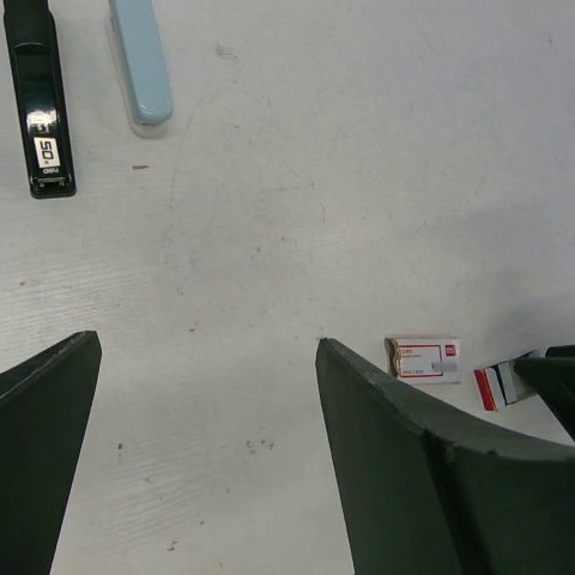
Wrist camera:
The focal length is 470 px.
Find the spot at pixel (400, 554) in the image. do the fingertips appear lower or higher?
In the image, the fingertips appear higher than the spot at pixel (400, 554).
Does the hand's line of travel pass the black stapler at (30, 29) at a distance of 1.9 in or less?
no
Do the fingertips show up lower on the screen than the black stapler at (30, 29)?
Yes.
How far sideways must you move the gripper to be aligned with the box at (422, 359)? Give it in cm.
Approximately 17.0 cm to the right.
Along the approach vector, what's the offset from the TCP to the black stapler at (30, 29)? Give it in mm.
242 mm along the approach axis.
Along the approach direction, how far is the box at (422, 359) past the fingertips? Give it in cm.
That'd be 12.6 cm.
